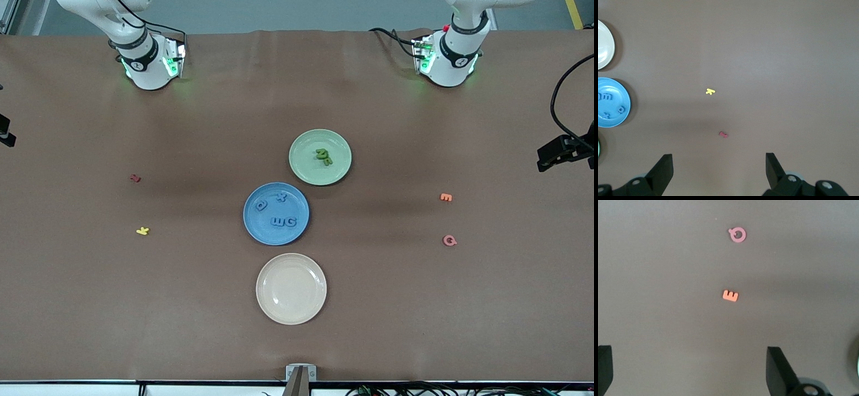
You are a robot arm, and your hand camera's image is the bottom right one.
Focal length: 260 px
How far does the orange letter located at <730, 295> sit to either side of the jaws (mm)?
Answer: right 66 millimeters
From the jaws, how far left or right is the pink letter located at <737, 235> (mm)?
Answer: right 79 millimeters
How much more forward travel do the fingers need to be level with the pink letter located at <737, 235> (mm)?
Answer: 418 millimeters
